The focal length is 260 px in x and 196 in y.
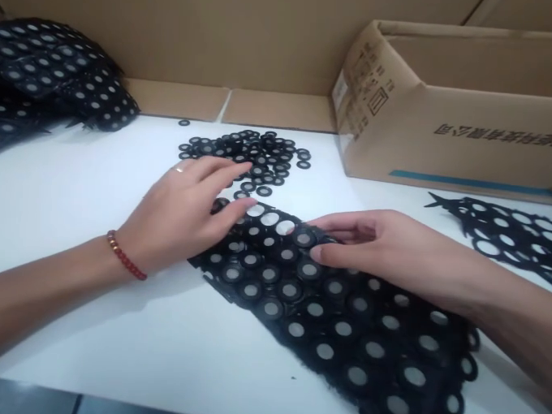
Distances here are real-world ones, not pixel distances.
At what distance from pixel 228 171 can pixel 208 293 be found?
13.4 cm

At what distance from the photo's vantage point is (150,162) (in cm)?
30.1

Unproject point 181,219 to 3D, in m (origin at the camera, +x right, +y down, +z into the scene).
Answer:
(-0.069, 0.013, 0.180)

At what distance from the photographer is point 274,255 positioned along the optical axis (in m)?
0.237

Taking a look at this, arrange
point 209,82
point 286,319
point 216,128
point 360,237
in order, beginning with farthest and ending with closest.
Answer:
point 209,82 > point 216,128 > point 360,237 > point 286,319

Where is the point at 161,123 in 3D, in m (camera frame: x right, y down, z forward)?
(-0.184, -0.178, 0.367)

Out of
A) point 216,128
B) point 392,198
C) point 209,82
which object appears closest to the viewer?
point 392,198

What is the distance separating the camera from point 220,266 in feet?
0.772

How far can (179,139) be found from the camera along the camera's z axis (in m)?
0.343

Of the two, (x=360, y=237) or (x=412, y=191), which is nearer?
(x=360, y=237)

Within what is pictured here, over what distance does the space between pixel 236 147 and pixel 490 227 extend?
1.005ft

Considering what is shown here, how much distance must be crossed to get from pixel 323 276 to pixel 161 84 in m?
0.520

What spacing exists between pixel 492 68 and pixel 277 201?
459mm

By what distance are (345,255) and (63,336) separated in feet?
0.691

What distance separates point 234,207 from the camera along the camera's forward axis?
0.710 feet

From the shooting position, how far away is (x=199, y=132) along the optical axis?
364 mm

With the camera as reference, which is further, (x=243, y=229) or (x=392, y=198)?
(x=392, y=198)

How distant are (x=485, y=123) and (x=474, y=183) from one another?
0.125 metres

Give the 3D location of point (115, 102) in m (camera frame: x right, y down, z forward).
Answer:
(-0.229, -0.197, 0.309)

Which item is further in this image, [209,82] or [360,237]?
[209,82]

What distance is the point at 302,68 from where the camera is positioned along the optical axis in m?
0.478

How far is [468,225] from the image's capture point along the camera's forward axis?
331mm

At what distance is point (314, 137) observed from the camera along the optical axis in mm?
401
